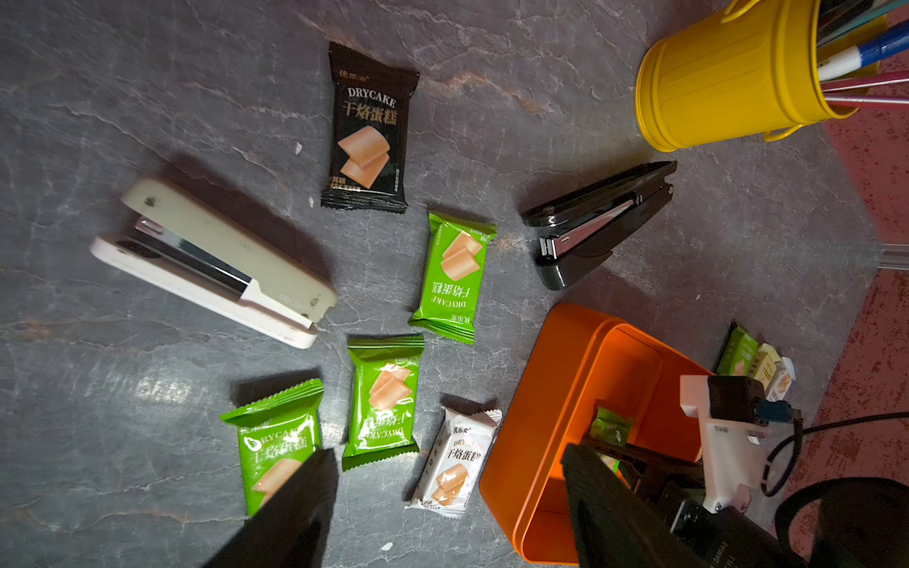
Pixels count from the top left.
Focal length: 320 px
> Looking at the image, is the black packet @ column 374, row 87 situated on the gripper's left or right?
left
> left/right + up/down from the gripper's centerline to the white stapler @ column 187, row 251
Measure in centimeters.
12.9 centimetres left; 3.0 centimetres up
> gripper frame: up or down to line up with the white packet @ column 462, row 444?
down
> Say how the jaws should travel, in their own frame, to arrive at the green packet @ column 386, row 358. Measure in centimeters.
4.4 centimetres left; 5.2 centimetres down; 10.9 centimetres forward
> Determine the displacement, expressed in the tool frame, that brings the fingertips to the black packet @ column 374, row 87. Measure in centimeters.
4.5 centimetres left; 9.9 centimetres up; 15.3 centimetres forward
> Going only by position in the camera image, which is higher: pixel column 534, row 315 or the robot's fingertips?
pixel column 534, row 315
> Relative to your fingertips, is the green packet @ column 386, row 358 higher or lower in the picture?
higher
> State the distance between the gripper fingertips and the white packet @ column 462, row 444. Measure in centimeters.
17.0 centimetres
